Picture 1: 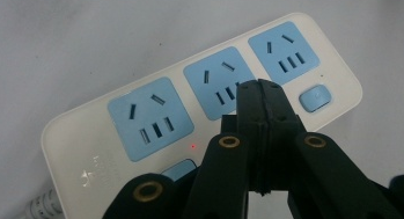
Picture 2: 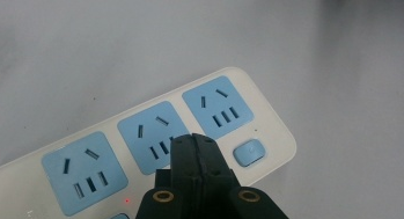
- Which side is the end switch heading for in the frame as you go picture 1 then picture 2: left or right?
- Left.
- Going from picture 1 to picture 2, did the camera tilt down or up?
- Up.
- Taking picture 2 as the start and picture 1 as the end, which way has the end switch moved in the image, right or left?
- Right.
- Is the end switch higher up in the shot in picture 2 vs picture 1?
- No.
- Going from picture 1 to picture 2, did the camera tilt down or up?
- Up.
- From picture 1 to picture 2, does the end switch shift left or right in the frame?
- Left.
